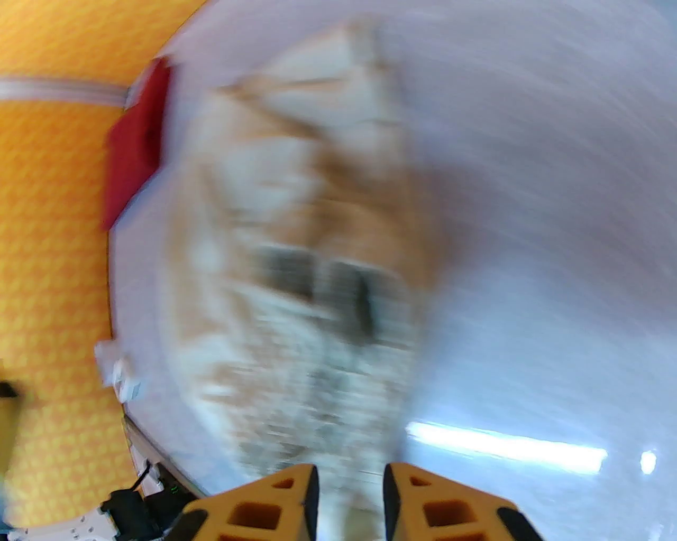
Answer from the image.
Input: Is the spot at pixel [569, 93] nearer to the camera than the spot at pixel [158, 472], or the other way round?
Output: The spot at pixel [569, 93].
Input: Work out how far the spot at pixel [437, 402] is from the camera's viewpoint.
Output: ~7.1 inches.
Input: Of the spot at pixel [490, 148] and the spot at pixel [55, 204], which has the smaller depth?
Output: The spot at pixel [490, 148].
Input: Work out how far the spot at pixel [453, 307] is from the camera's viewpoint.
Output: ~6.8 inches.
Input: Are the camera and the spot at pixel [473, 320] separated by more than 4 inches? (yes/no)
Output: Yes.
